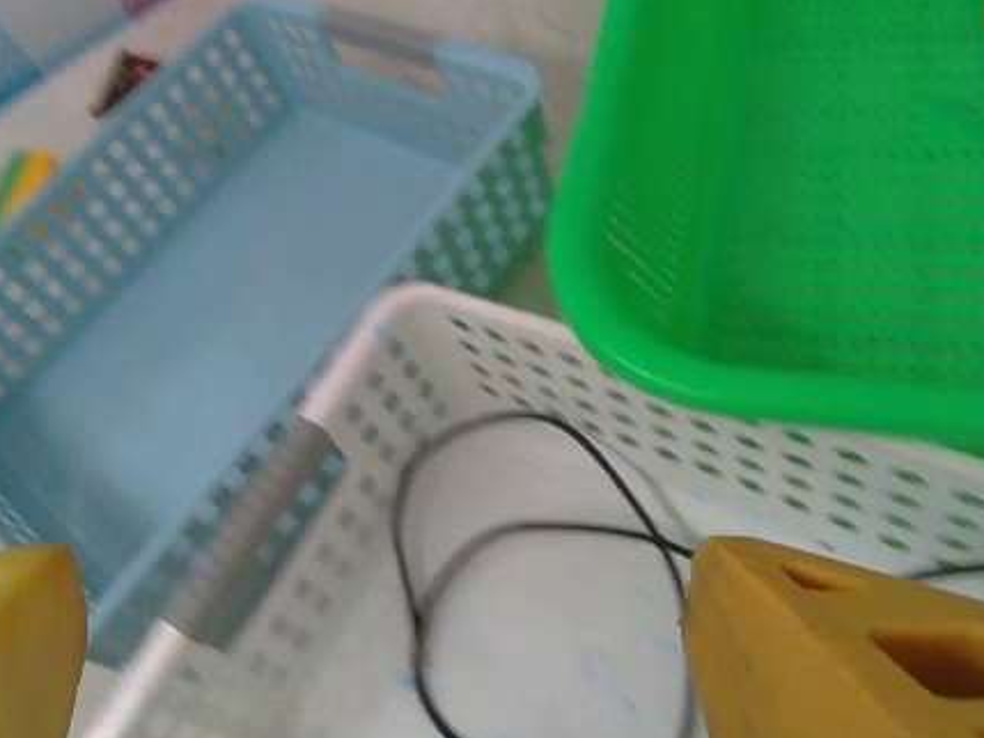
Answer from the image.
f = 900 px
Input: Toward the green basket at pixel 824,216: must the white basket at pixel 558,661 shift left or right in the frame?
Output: right
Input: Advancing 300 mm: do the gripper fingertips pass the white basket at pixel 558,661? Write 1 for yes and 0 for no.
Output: 1
